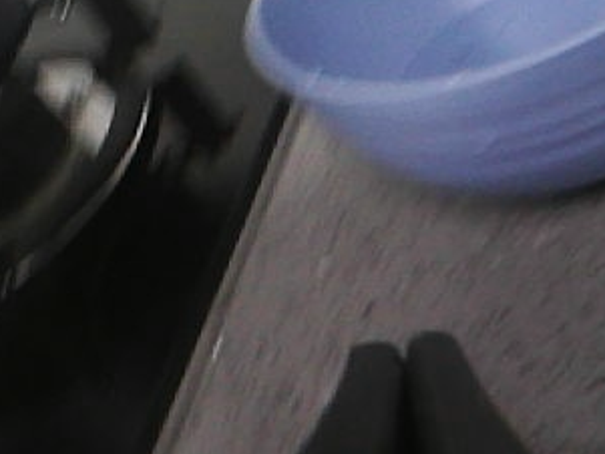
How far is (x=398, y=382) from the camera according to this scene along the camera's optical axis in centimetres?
10.1

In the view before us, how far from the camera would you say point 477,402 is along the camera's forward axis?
9.6 cm

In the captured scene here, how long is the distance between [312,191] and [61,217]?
96 millimetres

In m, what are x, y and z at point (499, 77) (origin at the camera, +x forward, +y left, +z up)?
(0.204, -0.042, 0.032)

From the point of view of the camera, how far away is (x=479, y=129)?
21.9cm

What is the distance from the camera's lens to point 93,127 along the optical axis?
1.345 feet

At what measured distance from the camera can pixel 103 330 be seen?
327 mm

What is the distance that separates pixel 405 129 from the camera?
0.759ft

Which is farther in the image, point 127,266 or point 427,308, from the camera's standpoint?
point 127,266

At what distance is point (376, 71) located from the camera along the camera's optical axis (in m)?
0.326

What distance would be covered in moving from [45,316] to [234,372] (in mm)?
88

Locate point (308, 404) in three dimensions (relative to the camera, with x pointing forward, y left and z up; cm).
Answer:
(26.7, -0.2, -4.7)

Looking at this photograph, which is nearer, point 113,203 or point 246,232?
point 246,232

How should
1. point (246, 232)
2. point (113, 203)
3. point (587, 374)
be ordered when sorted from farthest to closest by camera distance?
point (113, 203) → point (246, 232) → point (587, 374)

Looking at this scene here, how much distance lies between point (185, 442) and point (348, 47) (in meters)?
0.132

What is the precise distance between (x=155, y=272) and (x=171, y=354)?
42 millimetres

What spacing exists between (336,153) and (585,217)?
10.5cm

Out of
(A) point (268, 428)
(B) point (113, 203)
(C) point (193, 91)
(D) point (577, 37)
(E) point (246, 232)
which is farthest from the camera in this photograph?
(C) point (193, 91)

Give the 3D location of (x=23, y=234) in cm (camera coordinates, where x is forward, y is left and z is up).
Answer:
(36.9, 9.9, -0.2)

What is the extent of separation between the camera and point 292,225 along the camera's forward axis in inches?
12.85

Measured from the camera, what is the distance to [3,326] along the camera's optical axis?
1.158ft

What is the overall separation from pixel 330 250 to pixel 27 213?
12.9 cm

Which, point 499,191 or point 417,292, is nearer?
point 499,191
